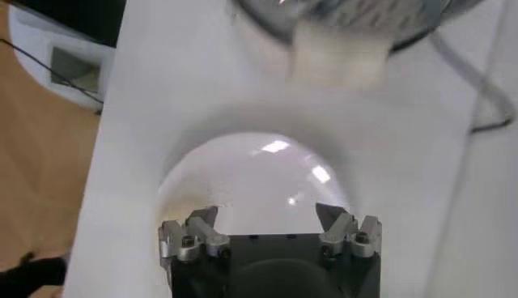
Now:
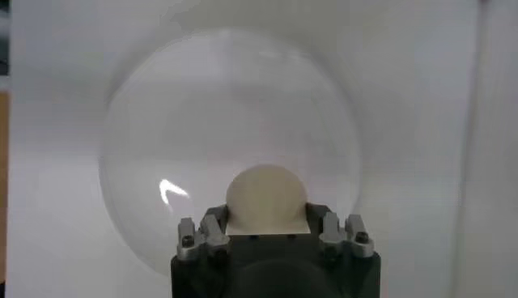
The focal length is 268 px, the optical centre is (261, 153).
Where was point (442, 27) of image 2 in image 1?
[446, 142]
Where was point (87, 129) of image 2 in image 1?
[146, 180]
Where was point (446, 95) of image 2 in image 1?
[440, 198]
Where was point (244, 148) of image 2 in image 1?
[267, 215]
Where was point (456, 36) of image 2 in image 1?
[457, 151]
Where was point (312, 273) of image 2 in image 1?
on the gripper
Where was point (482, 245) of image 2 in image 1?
out of view
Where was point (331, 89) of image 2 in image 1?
[345, 178]
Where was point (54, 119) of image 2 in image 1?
[122, 168]
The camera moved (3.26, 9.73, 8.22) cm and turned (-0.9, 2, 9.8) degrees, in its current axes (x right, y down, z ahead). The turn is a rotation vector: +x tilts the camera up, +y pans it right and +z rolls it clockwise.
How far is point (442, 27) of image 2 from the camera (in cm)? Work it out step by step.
Same point in image 1: (446, 142)
Lens distortion: small
Without the rotation = (446, 142) rotated by (0.9, -2, -9.8) degrees = (428, 108)
Disparity in y = 108 - 27 = 81 px
Pixels from centre = 108 - 153 = -45 px
Depth = (focal length * move down - pixels from centre * move ahead) / disparity = (268 * 9.73 - (-45) * 8.22) / 81 = (2607.64 - (-369.9)) / 81 = 2977.54 / 81 = 36.8 cm
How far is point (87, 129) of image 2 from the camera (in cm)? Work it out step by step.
Same point in image 1: (146, 180)
Lens distortion: small
Without the rotation = (146, 180) rotated by (0.9, -2, -9.8) degrees = (141, 196)
Disparity in y = 196 - 129 = 67 px
Pixels from centre = 196 - 153 = 43 px
Depth = (focal length * move down - pixels from centre * move ahead) / disparity = (268 * 9.73 - 43 * 8.22) / 67 = (2607.64 - 353.46) / 67 = 2254.18 / 67 = 33.6 cm
